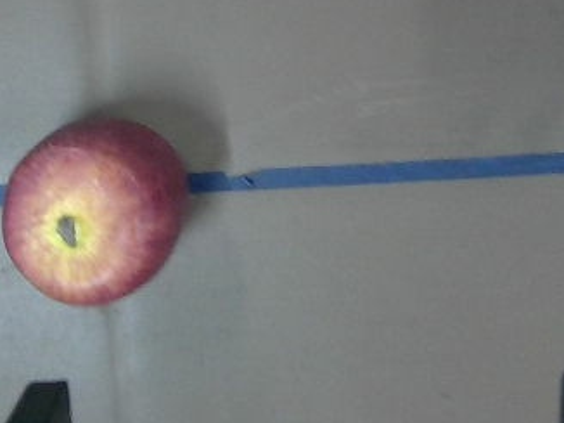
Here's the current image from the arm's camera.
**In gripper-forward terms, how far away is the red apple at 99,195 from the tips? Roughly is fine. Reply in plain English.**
In the gripper's forward direction, the gap from the tips to the red apple at 99,195 measures 16 centimetres.

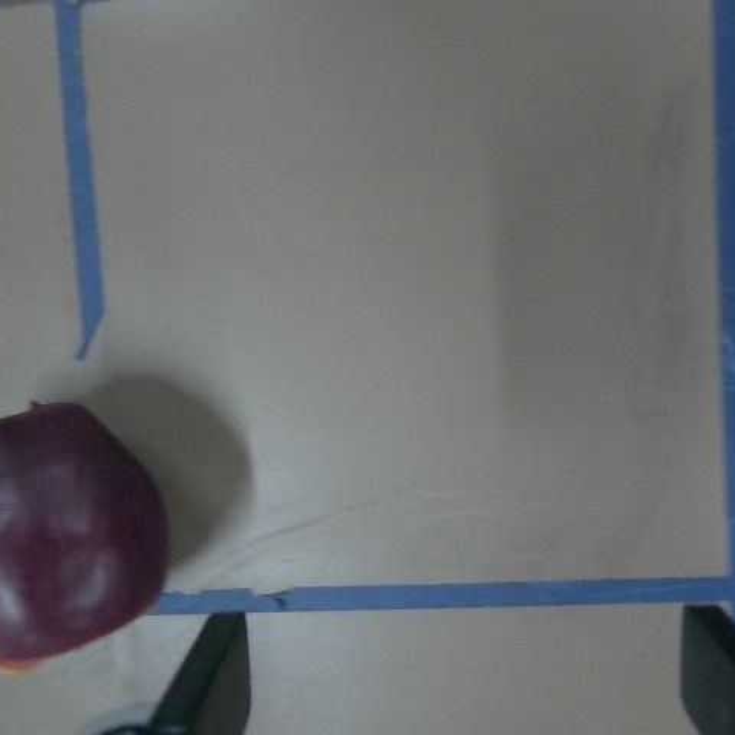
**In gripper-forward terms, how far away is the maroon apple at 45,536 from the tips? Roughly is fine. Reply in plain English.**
In the gripper's forward direction, the gap from the tips to the maroon apple at 45,536 measures 6 centimetres.

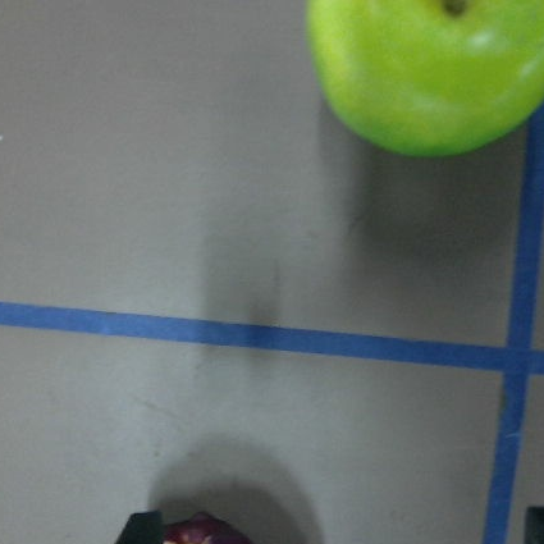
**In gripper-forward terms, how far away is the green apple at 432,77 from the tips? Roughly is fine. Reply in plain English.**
In the gripper's forward direction, the gap from the tips to the green apple at 432,77 measures 2 centimetres.

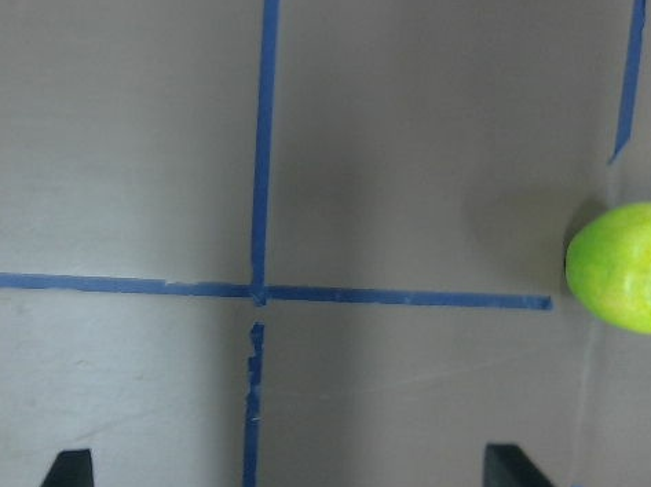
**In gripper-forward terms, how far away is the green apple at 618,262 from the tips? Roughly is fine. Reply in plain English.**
In the gripper's forward direction, the gap from the tips to the green apple at 618,262 measures 23 centimetres.

